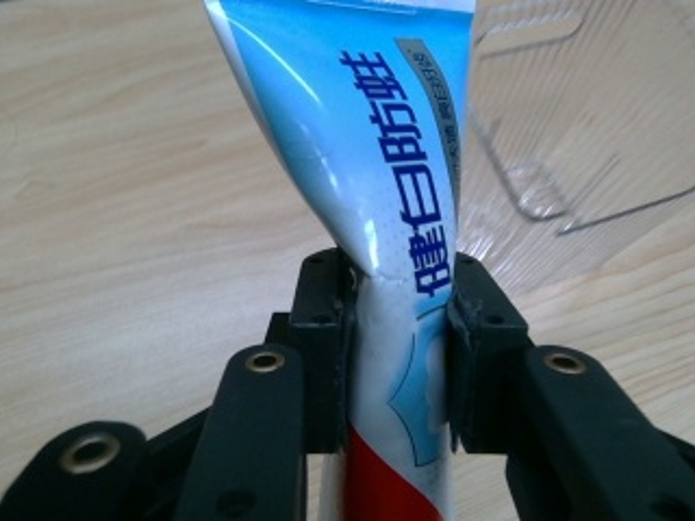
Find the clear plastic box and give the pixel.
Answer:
(617, 120)

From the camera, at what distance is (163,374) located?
231mm

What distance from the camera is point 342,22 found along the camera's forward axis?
86mm

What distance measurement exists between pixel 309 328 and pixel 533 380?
3.5 centimetres

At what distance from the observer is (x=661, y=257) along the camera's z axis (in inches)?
10.90

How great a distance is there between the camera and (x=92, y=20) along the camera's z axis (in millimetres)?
338

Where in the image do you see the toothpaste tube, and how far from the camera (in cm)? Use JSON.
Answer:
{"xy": [392, 196], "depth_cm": 8.4}

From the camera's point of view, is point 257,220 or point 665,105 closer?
point 665,105

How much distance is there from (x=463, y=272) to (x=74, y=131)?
0.290 metres

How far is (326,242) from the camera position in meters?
0.270

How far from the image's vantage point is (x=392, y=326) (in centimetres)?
8.3

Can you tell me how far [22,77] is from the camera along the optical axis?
31.1 centimetres

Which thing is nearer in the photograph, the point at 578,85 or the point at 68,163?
the point at 578,85

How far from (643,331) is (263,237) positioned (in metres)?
0.215

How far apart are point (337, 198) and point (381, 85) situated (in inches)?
0.90

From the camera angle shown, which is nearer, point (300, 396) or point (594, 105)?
point (300, 396)

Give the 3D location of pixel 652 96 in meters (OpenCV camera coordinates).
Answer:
(0.140, -0.076, 0.217)

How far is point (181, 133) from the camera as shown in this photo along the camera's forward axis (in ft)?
0.976

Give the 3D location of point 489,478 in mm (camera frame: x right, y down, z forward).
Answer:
(66, 102, 219)
